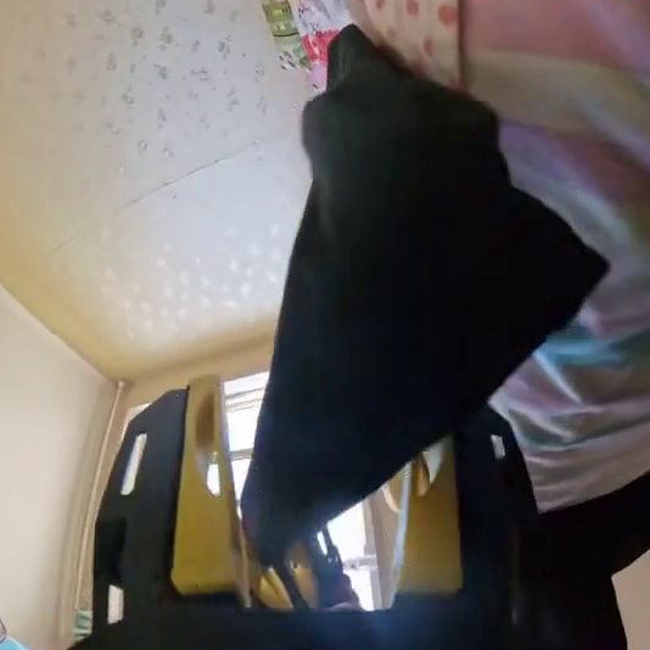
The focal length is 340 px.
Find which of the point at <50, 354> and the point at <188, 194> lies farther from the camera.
the point at <50, 354>
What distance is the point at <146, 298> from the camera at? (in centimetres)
approximately 264 centimeters
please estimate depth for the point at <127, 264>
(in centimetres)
approximately 238 centimeters
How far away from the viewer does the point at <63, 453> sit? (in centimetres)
approximately 247 centimeters
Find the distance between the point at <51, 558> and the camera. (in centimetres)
approximately 189 centimeters
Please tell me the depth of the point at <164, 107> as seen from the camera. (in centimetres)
approximately 165 centimeters
